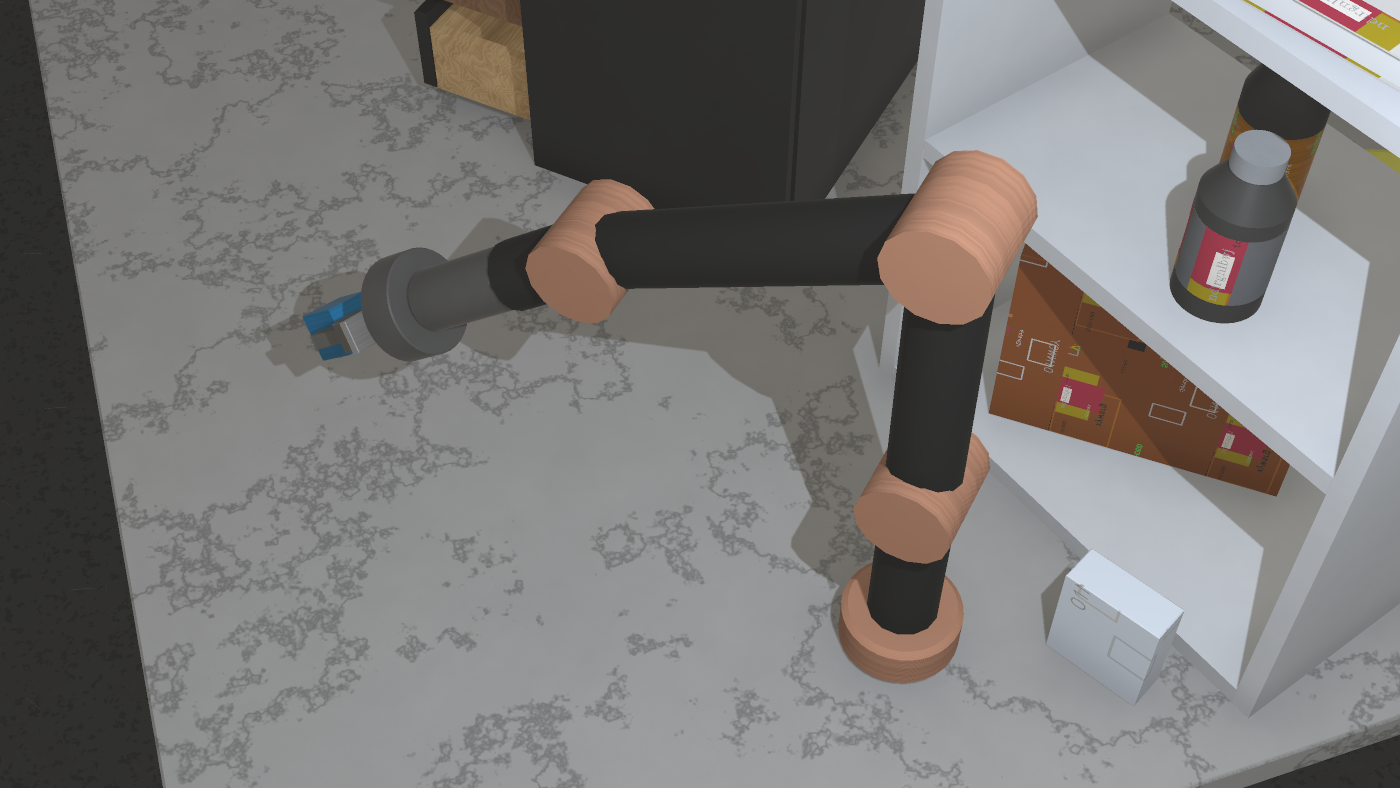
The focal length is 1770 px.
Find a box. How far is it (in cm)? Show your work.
Location: (1113, 626)
Edges: (1061, 592), (1164, 661)
Size in pixels = √((1164 - 1061)² + (661 - 592)²) = 124 px
Actual size ≈ 7.4 cm
Distance = focal length · actual size / size in pixels = 1770 · 7.4 / 124 = 105.6 cm
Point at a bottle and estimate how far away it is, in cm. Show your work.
Location: (1235, 231)
Edges: (1205, 320), (1268, 131)
Size in pixels = √((1268 - 1205)² + (320 - 131)²) = 199 px
Actual size ≈ 11.8 cm
Distance = focal length · actual size / size in pixels = 1770 · 11.8 / 199 = 105.0 cm
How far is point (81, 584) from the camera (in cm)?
194.4
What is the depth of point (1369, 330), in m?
1.021
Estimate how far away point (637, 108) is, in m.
1.346
